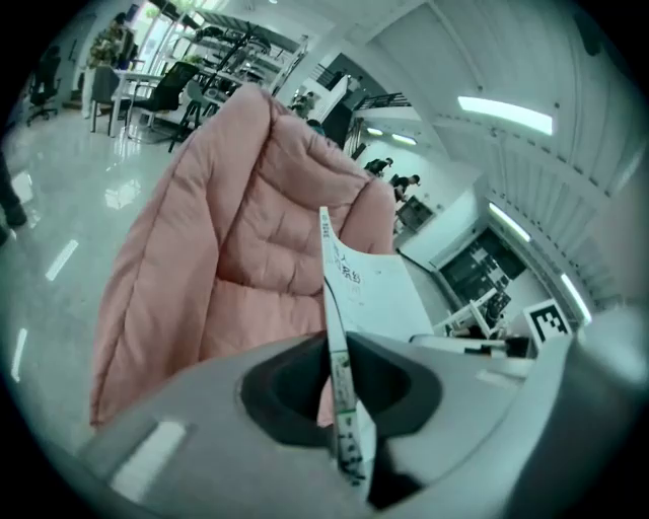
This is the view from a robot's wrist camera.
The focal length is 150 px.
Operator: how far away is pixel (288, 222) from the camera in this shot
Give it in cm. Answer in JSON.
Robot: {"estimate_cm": 43.4}
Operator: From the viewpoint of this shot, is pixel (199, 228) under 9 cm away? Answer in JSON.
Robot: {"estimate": false}
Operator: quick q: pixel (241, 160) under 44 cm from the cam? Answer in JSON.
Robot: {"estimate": true}
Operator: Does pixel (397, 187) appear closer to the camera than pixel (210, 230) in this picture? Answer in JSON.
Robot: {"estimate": false}
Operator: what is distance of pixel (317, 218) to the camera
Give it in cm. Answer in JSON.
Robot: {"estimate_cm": 47.8}
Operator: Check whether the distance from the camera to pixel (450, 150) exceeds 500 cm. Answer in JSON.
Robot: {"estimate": false}
